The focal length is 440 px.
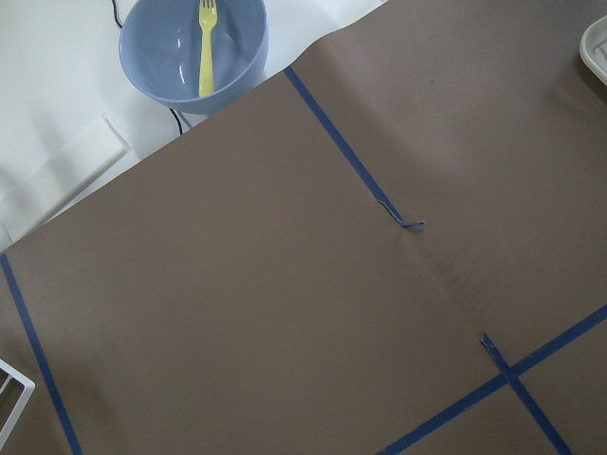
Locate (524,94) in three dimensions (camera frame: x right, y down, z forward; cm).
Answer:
(23.0, -14.2, 46.0)

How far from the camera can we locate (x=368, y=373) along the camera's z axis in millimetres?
419

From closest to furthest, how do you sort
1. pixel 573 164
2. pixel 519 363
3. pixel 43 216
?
pixel 519 363 < pixel 573 164 < pixel 43 216

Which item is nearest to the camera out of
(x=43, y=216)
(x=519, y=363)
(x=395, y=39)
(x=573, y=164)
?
(x=519, y=363)

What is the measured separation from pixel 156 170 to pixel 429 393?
1.235 feet

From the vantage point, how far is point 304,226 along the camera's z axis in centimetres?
46.5

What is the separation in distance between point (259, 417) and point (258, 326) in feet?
0.282

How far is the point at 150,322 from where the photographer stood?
468mm

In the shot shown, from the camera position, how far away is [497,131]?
1.494 ft

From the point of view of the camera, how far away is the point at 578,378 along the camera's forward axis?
389 mm

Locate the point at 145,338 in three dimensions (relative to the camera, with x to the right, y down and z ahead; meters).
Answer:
(-0.167, 0.115, 0.464)

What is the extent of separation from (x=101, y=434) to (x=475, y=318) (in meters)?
0.390

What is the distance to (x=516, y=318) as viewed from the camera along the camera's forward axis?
0.410 m

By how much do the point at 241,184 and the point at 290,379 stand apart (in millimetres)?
213

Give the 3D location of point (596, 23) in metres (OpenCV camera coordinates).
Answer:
(0.299, -0.212, 0.448)

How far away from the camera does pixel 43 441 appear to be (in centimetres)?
45.6

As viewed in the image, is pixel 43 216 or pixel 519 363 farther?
pixel 43 216

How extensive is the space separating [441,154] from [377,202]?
84 mm

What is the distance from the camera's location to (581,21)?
0.469 metres

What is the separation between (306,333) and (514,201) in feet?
0.798

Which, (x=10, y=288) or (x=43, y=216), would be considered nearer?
(x=10, y=288)

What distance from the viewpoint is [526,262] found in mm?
420

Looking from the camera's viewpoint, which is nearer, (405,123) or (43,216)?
(405,123)
